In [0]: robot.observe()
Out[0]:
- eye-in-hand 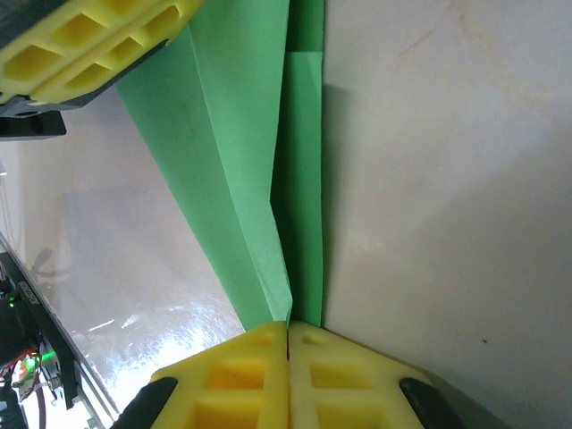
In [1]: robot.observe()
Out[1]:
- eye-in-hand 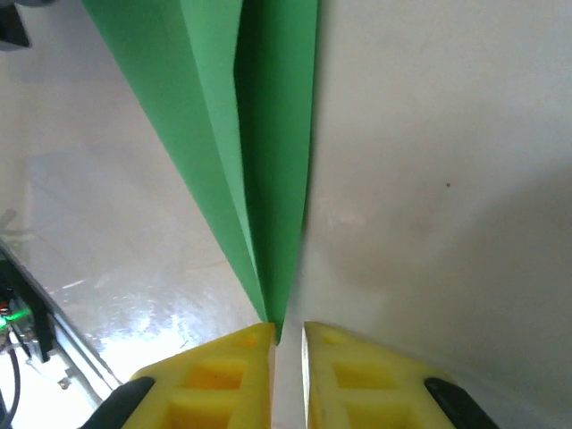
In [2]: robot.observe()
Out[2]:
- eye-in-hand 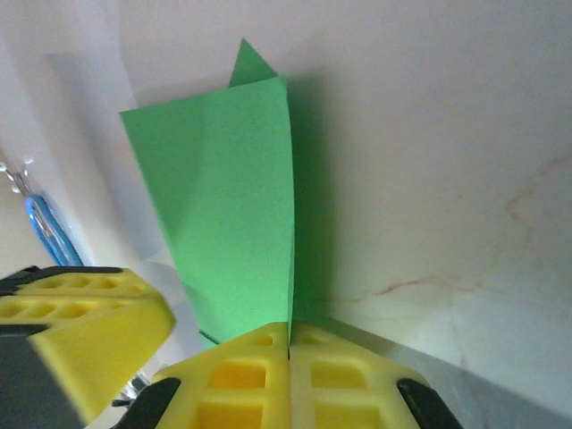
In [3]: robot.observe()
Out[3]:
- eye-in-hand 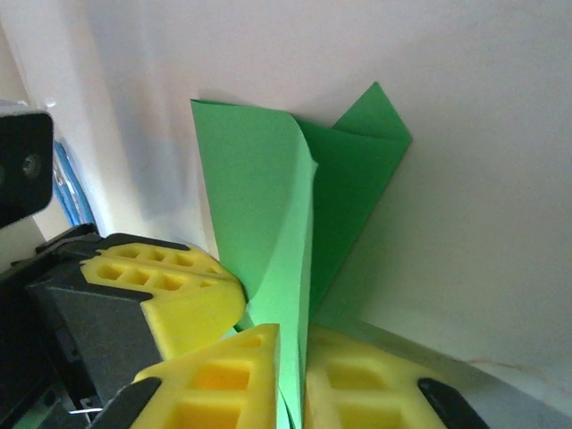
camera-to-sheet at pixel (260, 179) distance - 10.8 centimetres
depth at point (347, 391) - 6.0 centimetres
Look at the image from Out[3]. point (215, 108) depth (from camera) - 11.4 centimetres
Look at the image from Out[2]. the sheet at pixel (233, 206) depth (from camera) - 9.8 centimetres
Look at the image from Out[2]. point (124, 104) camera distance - 13.3 centimetres
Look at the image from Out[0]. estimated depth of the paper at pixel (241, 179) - 8.9 centimetres
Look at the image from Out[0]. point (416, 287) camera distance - 6.7 centimetres
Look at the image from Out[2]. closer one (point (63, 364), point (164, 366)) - Point (63, 364)
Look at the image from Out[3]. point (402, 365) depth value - 6.8 centimetres
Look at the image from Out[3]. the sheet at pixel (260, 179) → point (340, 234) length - 3.3 centimetres
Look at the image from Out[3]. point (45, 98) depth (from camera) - 41.8 centimetres
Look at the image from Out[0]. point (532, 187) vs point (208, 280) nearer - Point (532, 187)
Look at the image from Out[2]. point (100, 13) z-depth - 11.7 centimetres
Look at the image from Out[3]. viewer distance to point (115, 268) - 14.2 centimetres
